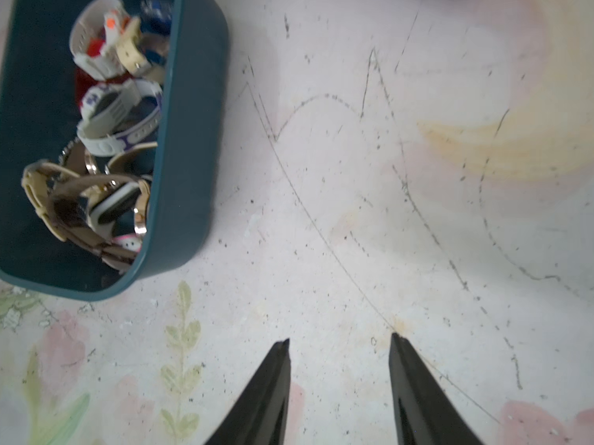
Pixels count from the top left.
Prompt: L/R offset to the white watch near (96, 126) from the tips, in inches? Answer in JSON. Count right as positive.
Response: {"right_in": -6.7}

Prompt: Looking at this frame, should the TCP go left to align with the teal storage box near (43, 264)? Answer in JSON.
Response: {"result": true}

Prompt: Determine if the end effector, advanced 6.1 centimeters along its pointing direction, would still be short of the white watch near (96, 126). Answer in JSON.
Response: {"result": true}

